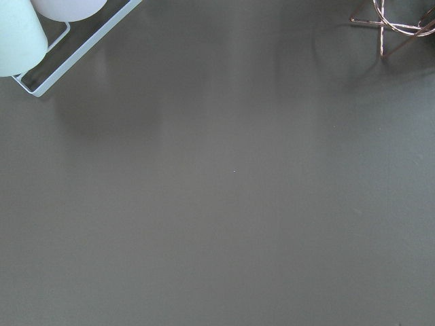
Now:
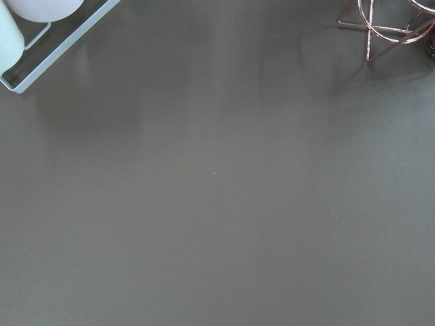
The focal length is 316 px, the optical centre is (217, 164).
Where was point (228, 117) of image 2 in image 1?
[246, 115]
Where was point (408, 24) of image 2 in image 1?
[420, 21]
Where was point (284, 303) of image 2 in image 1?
[309, 302]
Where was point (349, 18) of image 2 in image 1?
[361, 16]
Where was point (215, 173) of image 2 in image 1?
[234, 171]
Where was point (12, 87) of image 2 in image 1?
[31, 90]
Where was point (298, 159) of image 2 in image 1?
[317, 155]
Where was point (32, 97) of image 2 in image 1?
[50, 100]
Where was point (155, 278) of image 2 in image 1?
[177, 279]
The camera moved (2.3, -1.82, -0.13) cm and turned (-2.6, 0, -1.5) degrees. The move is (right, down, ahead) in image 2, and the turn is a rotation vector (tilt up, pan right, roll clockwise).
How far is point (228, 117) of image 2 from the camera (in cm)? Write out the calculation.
Same point in image 1: (246, 115)
Lens distortion: small
With the camera's turn undone = (246, 115) rotated by (2.6, 0, 1.5) degrees = (248, 101)
Disparity in x = 248 - 228 = 20 px
Pixels from centre = 248 - 217 = 31 px
Depth = (focal length · move right - pixels from centre · move ahead) / disparity = (316 · 2.3 - 31 · (-0.13)) / 20 = (726.8 - (-4.03)) / 20 = 730.83 / 20 = 36.5 cm
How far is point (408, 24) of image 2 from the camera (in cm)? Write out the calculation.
Same point in image 1: (420, 21)
Lens distortion: small
With the camera's turn undone = (420, 21) rotated by (2.6, 0, 1.5) degrees = (428, 9)
Disparity in x = 428 - 408 = 20 px
Pixels from centre = 428 - 217 = 211 px
Depth = (focal length · move right - pixels from centre · move ahead) / disparity = (316 · 2.3 - 211 · (-0.13)) / 20 = (726.8 - (-27.43)) / 20 = 754.23 / 20 = 37.7 cm
